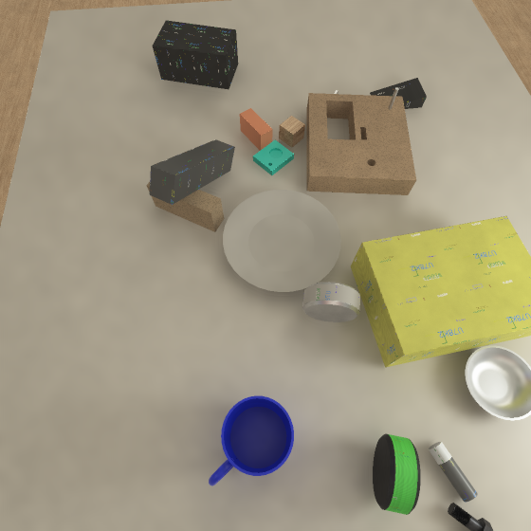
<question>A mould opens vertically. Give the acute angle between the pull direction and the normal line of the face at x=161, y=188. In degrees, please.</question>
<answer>~59°</answer>
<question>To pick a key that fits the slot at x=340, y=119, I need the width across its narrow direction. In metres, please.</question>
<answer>~0.054 m</answer>
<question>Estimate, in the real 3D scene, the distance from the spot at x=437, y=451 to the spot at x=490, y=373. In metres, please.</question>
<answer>~0.152 m</answer>
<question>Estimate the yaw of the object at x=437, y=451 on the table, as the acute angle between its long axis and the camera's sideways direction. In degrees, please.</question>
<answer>~60°</answer>
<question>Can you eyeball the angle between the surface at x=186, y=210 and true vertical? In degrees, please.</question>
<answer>~0°</answer>
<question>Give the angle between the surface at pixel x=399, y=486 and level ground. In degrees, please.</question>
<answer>~19°</answer>
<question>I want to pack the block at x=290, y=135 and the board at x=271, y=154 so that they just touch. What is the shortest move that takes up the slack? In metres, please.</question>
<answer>~0.017 m</answer>
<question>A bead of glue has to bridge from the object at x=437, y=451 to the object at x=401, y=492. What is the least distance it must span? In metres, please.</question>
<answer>~0.039 m</answer>
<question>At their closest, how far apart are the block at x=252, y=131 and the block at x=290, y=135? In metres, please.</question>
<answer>~0.023 m</answer>
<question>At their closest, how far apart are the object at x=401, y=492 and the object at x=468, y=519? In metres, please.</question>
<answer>~0.062 m</answer>
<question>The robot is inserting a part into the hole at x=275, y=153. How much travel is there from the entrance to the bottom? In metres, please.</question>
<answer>~0.006 m</answer>
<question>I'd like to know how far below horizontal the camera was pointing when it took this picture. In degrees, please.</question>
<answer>~64°</answer>
